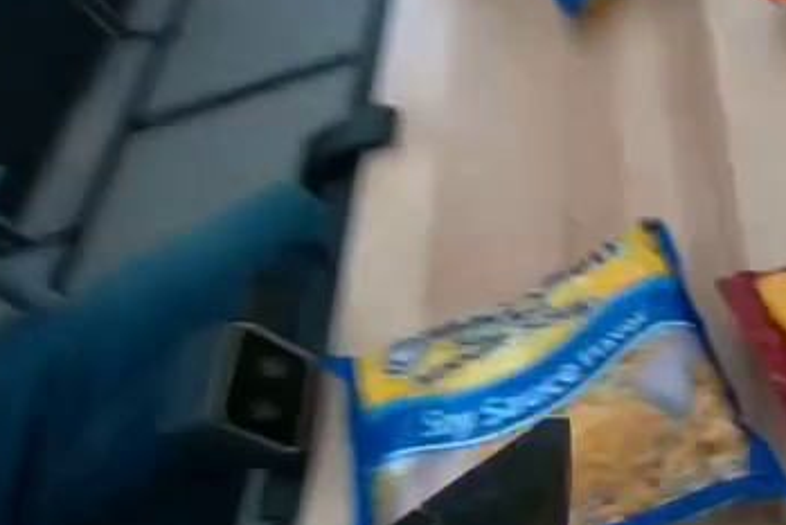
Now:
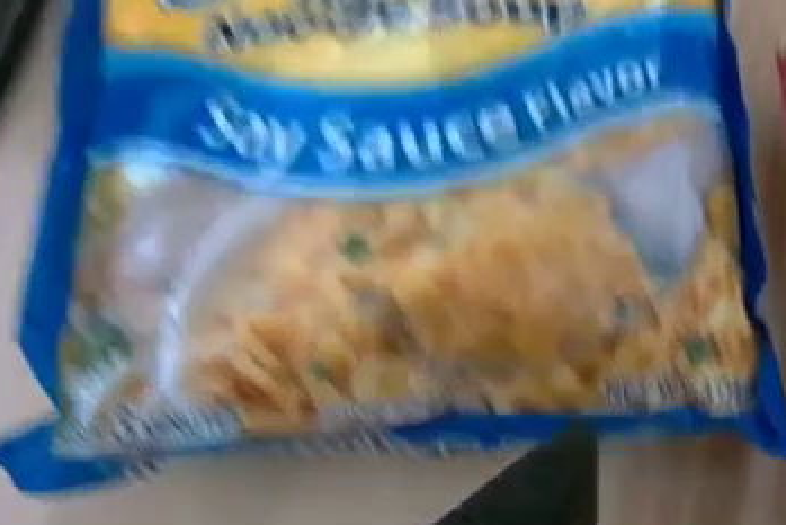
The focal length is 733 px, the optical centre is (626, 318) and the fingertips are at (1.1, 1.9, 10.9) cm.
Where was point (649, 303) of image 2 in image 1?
[674, 433]
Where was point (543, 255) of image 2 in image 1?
[610, 428]
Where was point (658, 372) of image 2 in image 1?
[692, 469]
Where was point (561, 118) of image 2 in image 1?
[603, 357]
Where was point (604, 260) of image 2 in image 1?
[644, 420]
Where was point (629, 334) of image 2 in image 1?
[668, 453]
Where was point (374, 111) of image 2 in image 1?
[506, 389]
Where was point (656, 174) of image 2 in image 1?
[660, 367]
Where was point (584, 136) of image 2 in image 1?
[613, 362]
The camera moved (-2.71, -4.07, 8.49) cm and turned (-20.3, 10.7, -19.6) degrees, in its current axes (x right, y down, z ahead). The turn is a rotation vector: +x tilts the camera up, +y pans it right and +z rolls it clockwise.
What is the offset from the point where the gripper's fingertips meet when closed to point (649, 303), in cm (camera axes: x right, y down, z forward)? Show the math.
Match in image 1: (674, 433)
Lens distortion: small
Without the rotation = (674, 433) rotated by (20.3, -10.7, 19.6) degrees = (541, 160)
Shift in y = 160 - 303 = -143 px
Pixels from centre = 160 - 318 = -158 px
Depth = (focal length * move down - pixels from centre * move ahead) / shift = (733 * (-4.07) - (-158) * 8.49) / (-143) = (-2983.31 - (-1341.42)) / (-143) = -1641.89 / (-143) = 11.5 cm
Right of the camera = (x - centre x) * depth / focal length = (649 - 626) * 11.5 / 733 = 0.4 cm
Down from the camera = (y - centre y) * depth / focal length = (303 - 318) * 11.5 / 733 = -0.2 cm
Offset = (right, down, depth) - fingertips = (0.4, -0.2, 11.5) - (1.1, 1.9, 10.9) = (-0.7, -2.1, 0.6) cm
Would the fingertips close on that exact spot? maybe
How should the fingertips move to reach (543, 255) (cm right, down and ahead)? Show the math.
Match in image 1: (610, 428)
Lens distortion: small
Without the rotation = (610, 428) rotated by (20.3, -10.7, 19.6) degrees = (479, 133)
Shift in y = 133 - 255 = -122 px
Pixels from centre = 133 - 318 = -185 px
Depth = (focal length * move down - pixels from centre * move ahead) / shift = (733 * (-4.07) - (-185) * 8.49) / (-122) = (-2983.31 - (-1570.65)) / (-122) = -1412.66 / (-122) = 11.6 cm
Right of the camera = (x - centre x) * depth / focal length = (543 - 626) * 11.6 / 733 = -1.3 cm
Down from the camera = (y - centre y) * depth / focal length = (255 - 318) * 11.6 / 733 = -1.0 cm
Offset = (right, down, depth) - fingertips = (-1.3, -1.0, 11.6) - (1.1, 1.9, 10.9) = (-2.4, -2.9, 0.7) cm
Would the fingertips close on that exact spot? no
